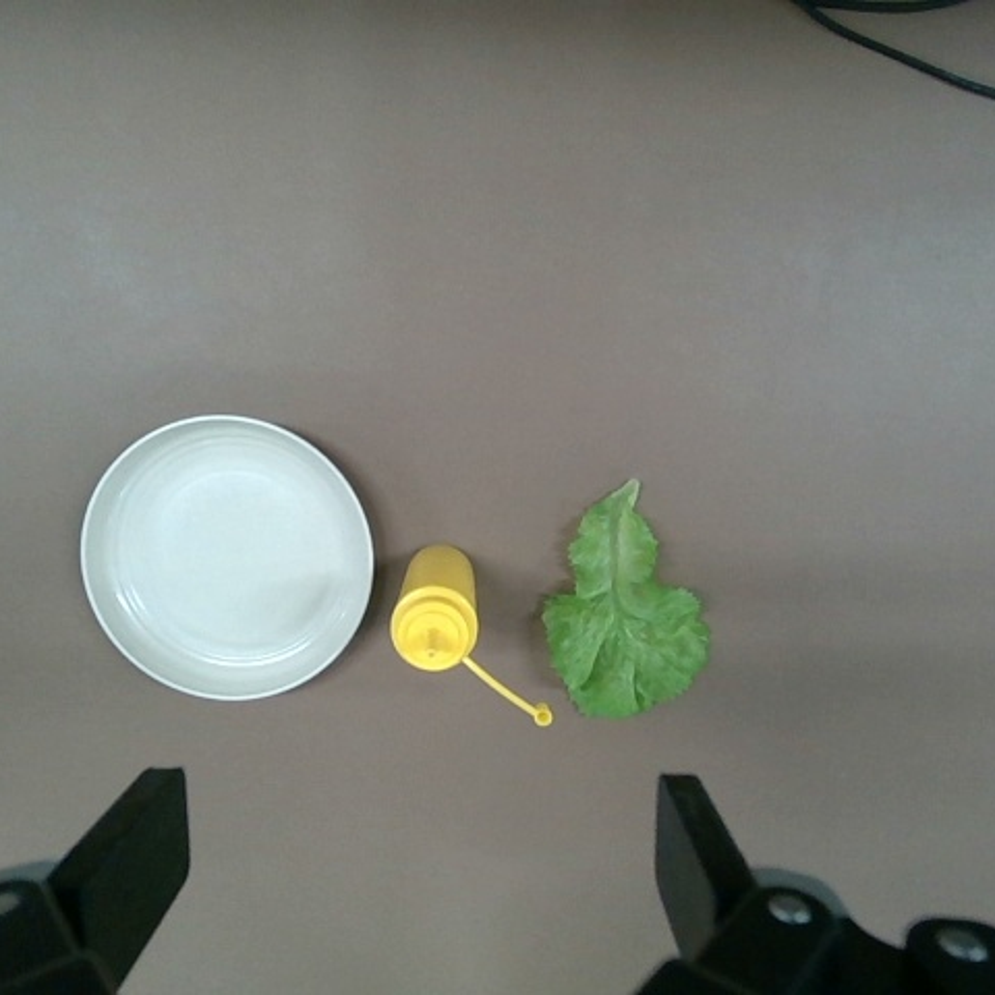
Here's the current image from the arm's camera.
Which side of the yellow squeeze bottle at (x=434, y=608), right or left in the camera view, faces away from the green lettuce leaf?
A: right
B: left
B
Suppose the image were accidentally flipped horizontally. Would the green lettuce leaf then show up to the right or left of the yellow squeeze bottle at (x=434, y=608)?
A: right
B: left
B
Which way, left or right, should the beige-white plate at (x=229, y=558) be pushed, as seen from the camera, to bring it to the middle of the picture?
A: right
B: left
A
